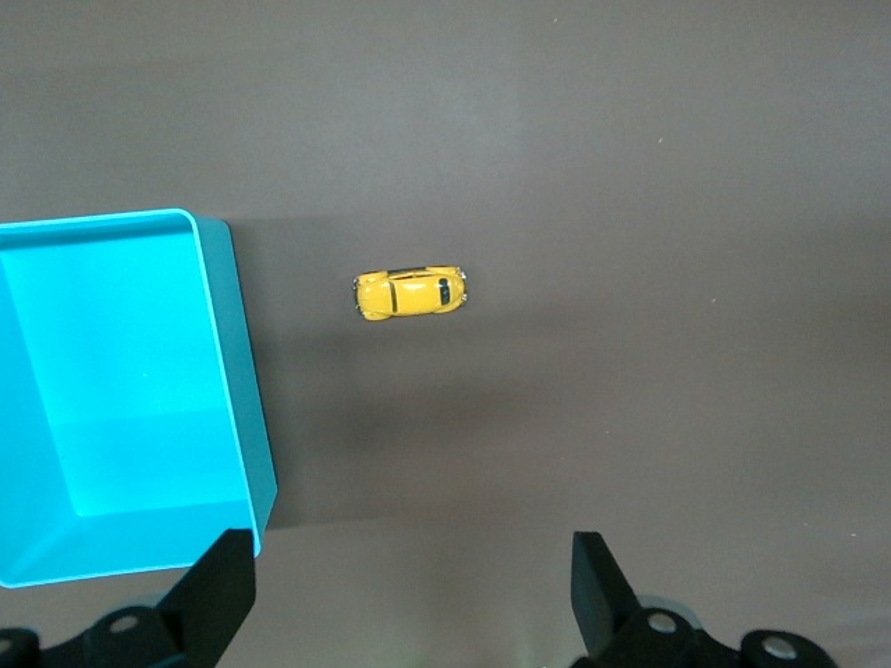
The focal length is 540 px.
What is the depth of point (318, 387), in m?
0.57
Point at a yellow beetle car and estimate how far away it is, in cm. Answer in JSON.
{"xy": [419, 291], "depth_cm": 51.9}
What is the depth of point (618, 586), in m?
0.12
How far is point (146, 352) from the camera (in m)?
0.55
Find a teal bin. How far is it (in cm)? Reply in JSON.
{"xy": [134, 444], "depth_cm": 57.1}
